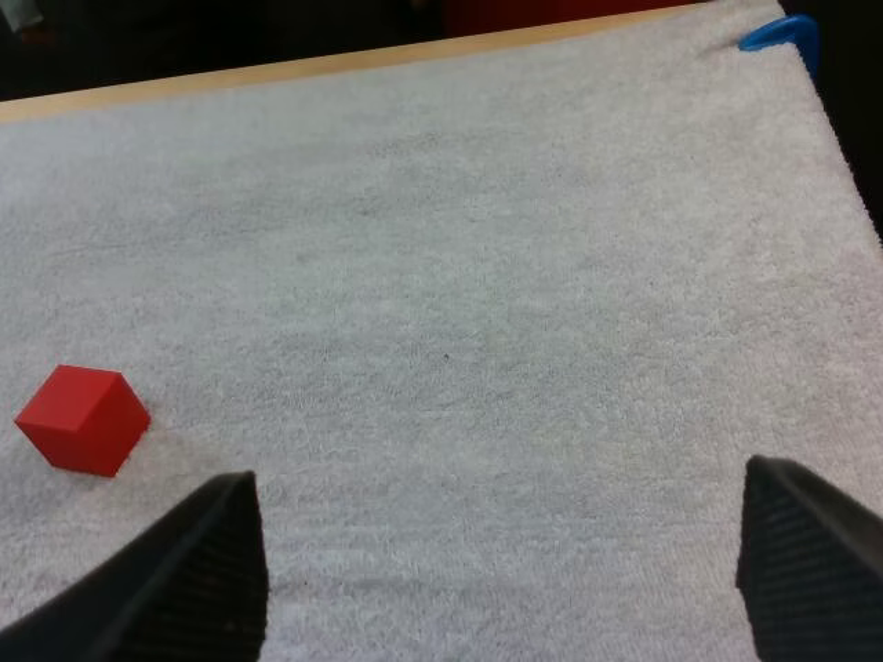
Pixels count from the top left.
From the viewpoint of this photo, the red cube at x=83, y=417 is 41.6 cm away.
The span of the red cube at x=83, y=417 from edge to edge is 5.6 cm.
